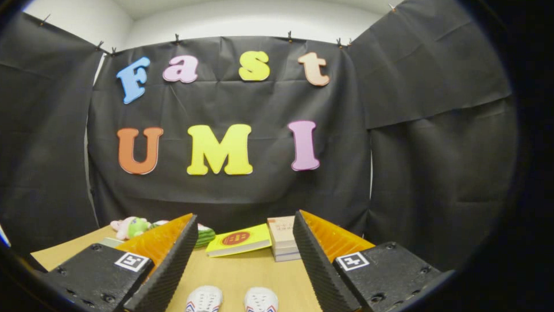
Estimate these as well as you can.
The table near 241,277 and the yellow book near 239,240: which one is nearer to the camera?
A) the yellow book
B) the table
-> B
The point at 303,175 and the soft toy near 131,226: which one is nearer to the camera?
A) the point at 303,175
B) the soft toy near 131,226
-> B
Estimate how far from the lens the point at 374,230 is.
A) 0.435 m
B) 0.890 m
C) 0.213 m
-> B
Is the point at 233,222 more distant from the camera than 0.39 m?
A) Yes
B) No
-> A
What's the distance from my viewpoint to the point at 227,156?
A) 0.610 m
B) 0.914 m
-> B
